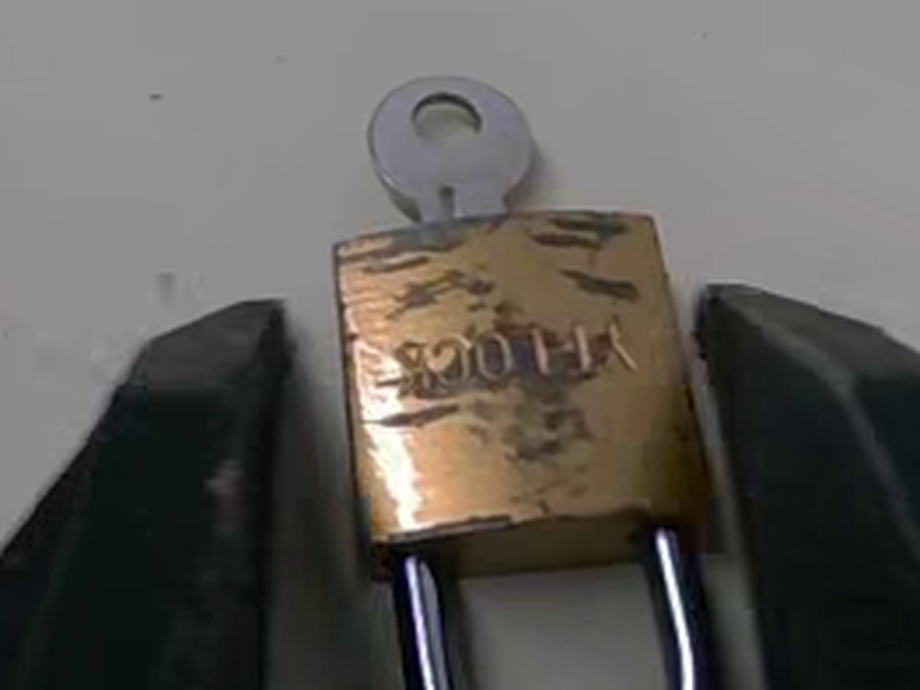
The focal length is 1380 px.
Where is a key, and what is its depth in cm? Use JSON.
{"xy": [442, 145], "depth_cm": 11.5}
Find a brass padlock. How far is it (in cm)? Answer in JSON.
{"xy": [512, 376], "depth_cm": 9.8}
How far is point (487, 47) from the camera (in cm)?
12.2
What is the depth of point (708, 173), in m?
0.12
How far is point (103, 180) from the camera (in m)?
0.12
